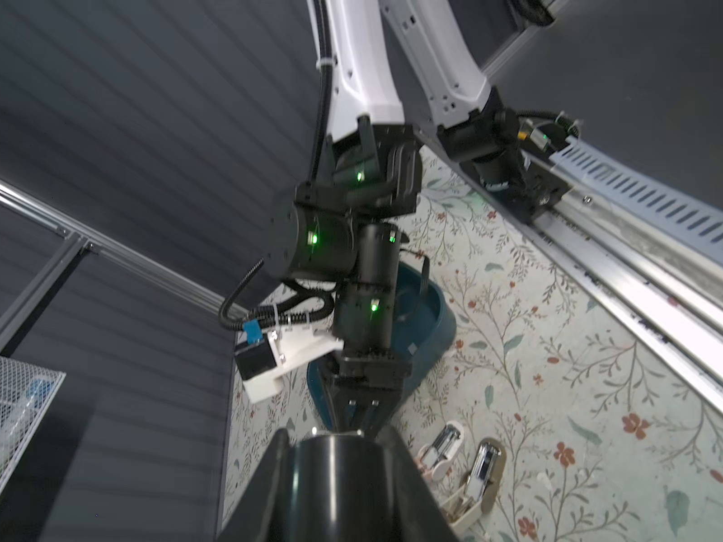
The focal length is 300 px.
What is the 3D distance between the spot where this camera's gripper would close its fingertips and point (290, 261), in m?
0.144

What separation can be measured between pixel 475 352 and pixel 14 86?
901mm

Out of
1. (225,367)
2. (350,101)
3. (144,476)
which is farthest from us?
(225,367)

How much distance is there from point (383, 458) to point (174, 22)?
0.728 meters

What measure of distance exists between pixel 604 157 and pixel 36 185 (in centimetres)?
105.6

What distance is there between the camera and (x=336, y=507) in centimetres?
6.2

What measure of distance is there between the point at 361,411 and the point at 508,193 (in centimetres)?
38.5

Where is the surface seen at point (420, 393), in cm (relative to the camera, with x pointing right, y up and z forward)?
(8.1, -16.2, 43.9)

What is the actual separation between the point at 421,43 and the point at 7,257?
2.729 feet

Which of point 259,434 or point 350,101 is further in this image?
point 259,434

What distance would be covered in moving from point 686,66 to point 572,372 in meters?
0.398

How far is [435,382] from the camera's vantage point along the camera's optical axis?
0.432 metres

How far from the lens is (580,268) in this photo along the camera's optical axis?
39.1 cm

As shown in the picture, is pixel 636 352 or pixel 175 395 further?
pixel 175 395

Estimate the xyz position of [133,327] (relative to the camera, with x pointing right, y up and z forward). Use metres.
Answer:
(-0.547, -0.126, 0.682)

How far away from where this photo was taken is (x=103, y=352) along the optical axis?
1.962ft

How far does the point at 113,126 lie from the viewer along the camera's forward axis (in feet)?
1.914

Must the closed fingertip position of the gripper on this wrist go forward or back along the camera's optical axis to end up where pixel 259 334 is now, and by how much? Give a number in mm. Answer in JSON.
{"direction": "forward", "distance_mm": 161}

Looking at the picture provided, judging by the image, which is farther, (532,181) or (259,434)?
(259,434)

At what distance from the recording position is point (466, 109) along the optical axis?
1.288ft

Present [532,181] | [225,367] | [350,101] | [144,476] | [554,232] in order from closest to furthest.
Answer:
[350,101] → [554,232] → [532,181] → [144,476] → [225,367]

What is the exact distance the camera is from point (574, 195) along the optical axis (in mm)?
436

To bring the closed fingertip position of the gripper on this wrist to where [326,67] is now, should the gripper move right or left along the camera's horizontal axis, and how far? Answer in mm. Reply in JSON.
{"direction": "left", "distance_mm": 22}

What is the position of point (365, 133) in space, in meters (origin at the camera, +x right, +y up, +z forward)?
(0.002, 0.109, 0.261)

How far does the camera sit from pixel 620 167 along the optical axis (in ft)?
1.364

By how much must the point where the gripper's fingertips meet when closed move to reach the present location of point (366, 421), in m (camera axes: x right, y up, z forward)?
(0.013, -0.086, 0.205)

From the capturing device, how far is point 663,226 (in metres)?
0.357
